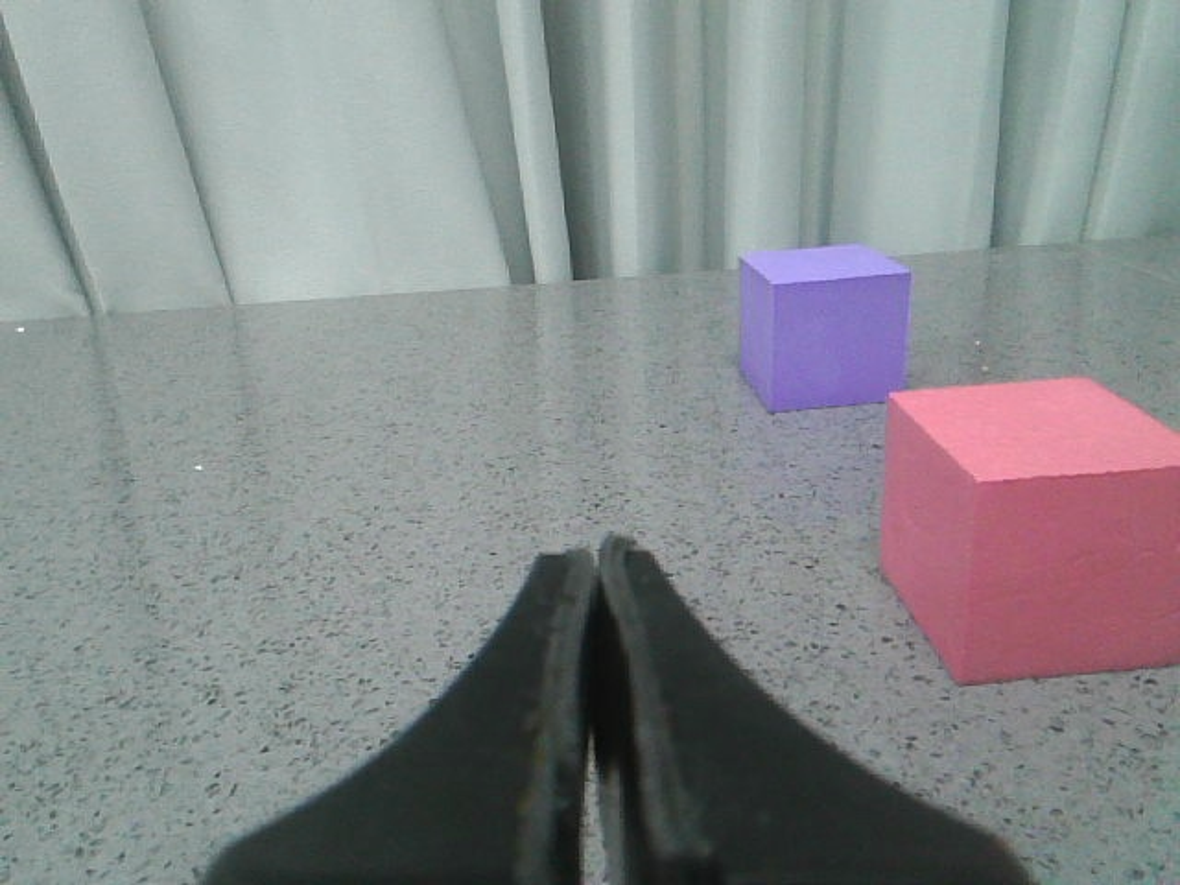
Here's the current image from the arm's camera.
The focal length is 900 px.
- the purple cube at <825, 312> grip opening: 7.5 cm
